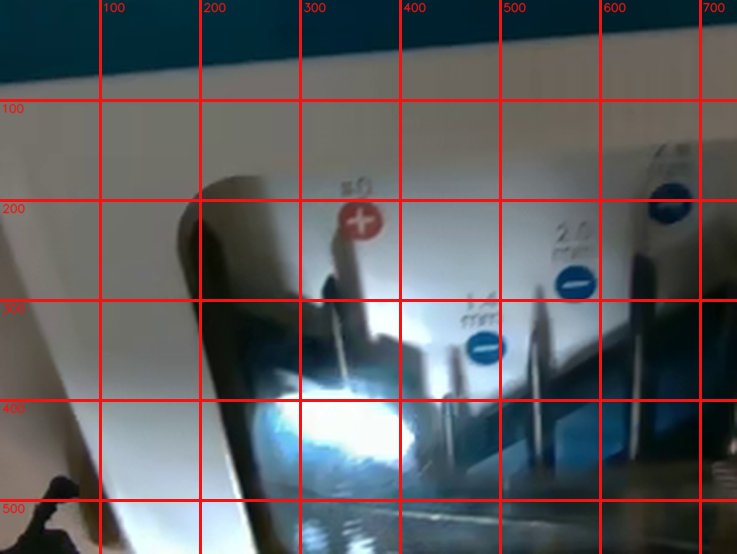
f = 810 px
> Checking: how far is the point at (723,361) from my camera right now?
The depth is 0.074 m.
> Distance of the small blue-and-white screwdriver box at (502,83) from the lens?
That's 0.054 m.
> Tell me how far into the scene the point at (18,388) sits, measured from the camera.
Estimated at 0.097 m.
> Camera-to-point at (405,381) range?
About 0.080 m.
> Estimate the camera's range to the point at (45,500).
Close to 0.104 m.
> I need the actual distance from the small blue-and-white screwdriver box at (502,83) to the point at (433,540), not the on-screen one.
Approximately 0.045 m.
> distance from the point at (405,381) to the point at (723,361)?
It's about 0.031 m.
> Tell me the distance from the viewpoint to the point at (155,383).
It's about 0.069 m away.
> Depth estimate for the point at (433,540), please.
Around 0.077 m.
